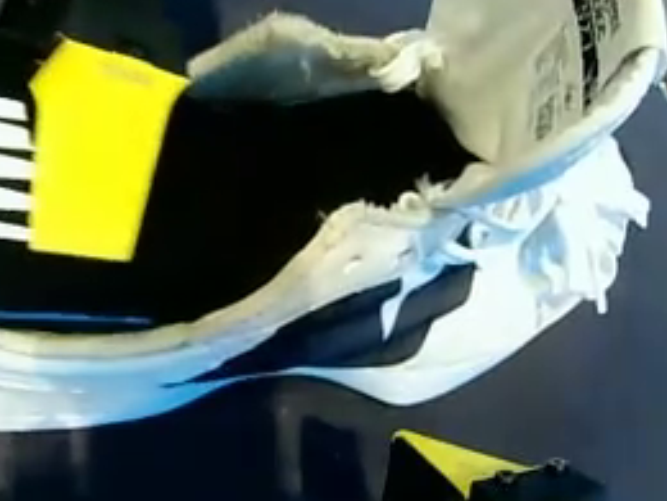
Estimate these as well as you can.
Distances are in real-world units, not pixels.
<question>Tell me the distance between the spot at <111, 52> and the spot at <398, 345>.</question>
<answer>about 12.0 centimetres</answer>
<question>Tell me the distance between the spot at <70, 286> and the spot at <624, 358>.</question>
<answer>about 26.2 centimetres</answer>
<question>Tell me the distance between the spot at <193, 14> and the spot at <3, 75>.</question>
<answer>about 19.5 centimetres</answer>
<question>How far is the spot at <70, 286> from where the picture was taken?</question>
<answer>about 8.9 centimetres</answer>
